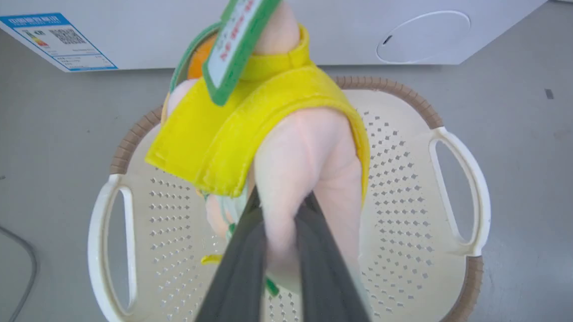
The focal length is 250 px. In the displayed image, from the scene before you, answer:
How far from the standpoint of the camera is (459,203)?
1.253 ft

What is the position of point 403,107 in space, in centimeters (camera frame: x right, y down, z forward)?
(12.1, -5.5, 25.2)

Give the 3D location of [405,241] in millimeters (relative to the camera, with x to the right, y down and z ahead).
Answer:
(141, 96, 290)

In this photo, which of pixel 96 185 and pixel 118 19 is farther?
pixel 96 185

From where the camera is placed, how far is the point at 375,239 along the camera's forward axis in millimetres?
340

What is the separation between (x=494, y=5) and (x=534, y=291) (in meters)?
0.424

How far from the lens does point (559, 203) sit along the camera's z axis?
0.394m

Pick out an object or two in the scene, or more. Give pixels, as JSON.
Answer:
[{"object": "pinkish limb", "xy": [300, 167]}]

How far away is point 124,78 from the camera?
1.258 feet

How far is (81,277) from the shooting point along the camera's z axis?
323 mm

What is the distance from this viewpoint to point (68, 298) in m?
0.316

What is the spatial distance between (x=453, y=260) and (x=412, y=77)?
31.8 cm

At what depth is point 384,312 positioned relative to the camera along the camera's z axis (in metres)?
0.230

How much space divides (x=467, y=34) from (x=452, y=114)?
0.459ft

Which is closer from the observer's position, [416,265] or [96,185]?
[416,265]

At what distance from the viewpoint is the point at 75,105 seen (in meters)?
0.373

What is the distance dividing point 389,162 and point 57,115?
49.1cm

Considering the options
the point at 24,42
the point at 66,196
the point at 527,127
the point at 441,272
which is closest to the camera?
the point at 441,272
